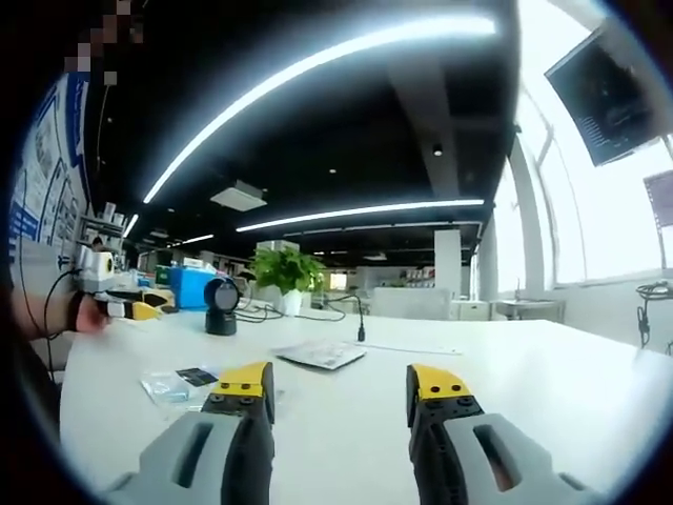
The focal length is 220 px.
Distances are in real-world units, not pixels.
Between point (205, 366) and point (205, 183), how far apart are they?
4447mm

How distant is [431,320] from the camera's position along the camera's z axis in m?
0.95

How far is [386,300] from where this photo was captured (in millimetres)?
1203

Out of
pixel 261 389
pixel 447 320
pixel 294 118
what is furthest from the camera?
pixel 294 118

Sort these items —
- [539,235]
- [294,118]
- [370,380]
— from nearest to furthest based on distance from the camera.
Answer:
[370,380], [539,235], [294,118]

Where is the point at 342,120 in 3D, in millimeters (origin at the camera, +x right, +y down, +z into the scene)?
(-90, -1663, 2285)

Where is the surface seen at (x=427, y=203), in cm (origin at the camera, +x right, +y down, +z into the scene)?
(142.2, -103.7, 383.2)

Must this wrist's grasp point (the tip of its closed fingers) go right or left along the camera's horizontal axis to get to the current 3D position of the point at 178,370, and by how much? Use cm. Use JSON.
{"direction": "left", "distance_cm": 23.9}

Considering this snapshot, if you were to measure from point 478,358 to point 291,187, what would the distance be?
4005 millimetres

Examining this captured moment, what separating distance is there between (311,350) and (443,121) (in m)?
2.65

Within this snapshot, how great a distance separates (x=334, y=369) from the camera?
326 mm

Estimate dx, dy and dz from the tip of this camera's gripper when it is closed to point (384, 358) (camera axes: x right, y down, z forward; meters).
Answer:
(0.056, 0.135, 0.274)

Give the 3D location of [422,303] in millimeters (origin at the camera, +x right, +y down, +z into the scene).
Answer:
(376, 226, 1106)

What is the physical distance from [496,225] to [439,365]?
4168 millimetres

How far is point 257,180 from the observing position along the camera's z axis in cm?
357.6

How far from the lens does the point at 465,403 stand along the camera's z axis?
2.52 inches

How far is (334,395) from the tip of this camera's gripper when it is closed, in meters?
0.16

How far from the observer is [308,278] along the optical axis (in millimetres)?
966

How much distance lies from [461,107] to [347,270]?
13.139 feet

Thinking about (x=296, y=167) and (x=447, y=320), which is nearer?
(x=447, y=320)

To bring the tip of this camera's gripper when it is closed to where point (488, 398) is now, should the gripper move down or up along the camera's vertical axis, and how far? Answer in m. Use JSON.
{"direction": "down", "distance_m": 0.117}

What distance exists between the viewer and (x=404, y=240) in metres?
5.39

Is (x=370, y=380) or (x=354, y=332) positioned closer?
(x=370, y=380)

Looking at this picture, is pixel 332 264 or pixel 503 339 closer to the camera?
pixel 503 339

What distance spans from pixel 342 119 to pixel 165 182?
3779mm

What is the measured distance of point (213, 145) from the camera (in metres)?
2.55

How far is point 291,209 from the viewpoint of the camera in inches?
182.46
